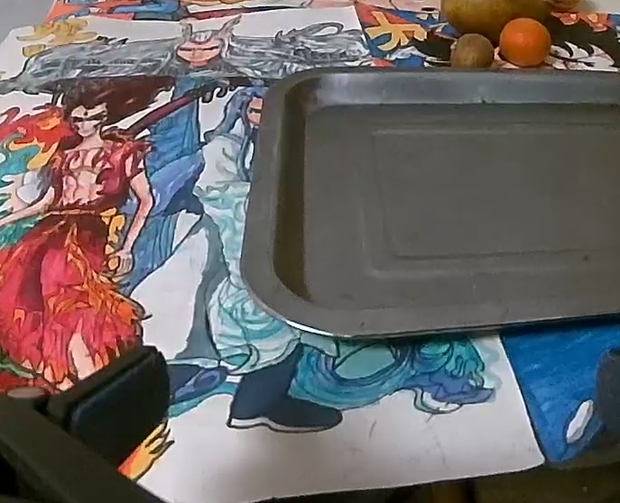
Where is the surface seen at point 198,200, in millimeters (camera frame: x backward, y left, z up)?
(-294, 50, 22)

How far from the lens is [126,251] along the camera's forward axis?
0.881 feet

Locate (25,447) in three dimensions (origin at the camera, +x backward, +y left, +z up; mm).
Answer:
(-85, 40, -28)

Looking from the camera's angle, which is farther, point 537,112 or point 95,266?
point 537,112

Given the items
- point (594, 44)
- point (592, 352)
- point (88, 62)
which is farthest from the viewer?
point (594, 44)

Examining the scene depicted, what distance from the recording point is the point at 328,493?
0.17 metres

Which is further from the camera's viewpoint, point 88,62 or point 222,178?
point 88,62

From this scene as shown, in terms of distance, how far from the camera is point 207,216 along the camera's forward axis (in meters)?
0.28

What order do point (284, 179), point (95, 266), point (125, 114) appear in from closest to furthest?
point (95, 266), point (284, 179), point (125, 114)

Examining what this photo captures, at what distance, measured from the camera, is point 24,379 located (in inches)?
8.23

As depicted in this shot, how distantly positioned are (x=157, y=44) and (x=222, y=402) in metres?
0.30

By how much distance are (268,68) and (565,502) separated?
0.30m

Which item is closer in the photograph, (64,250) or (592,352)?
(592,352)

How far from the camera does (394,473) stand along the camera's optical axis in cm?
17.8

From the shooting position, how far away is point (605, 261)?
0.820ft

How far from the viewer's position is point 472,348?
214mm

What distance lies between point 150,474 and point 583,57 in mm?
375

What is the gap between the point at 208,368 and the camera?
8.42 inches

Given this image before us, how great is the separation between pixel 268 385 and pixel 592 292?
0.376 feet

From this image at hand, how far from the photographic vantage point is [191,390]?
0.676ft

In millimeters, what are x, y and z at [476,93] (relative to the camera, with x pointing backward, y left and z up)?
(-355, -92, 87)

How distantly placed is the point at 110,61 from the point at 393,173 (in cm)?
20.4

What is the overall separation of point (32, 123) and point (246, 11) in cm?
20.8
